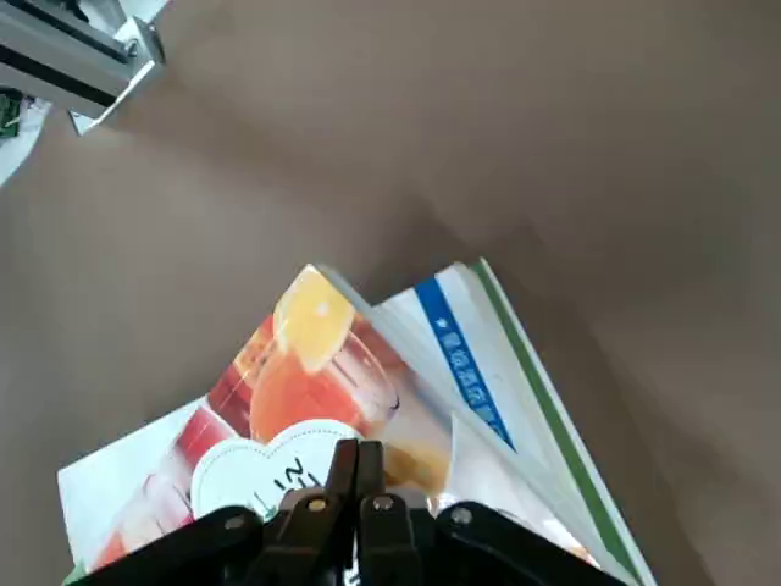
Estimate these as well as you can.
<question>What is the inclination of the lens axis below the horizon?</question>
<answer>about 66°</answer>
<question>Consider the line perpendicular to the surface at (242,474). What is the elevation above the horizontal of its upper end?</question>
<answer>about 84°</answer>
